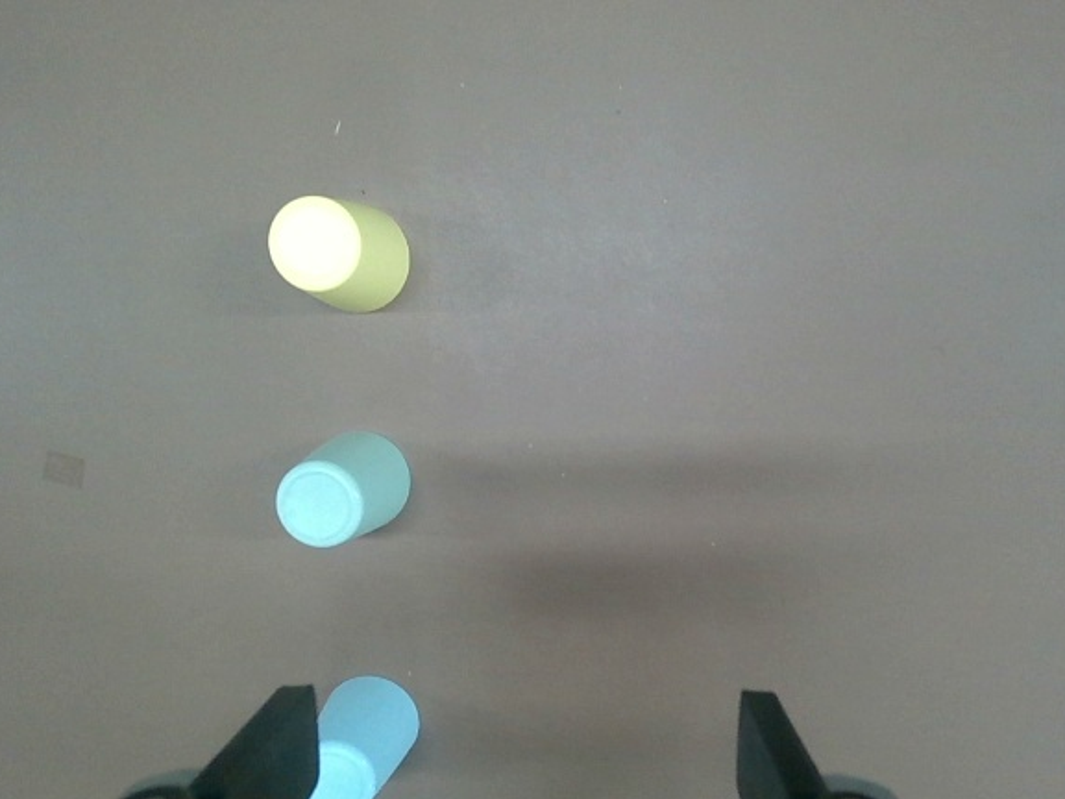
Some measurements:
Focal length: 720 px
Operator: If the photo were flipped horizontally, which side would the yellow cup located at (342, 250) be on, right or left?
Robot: right
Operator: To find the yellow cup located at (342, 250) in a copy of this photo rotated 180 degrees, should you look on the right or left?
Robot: right
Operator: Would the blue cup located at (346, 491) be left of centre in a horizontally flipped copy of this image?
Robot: no
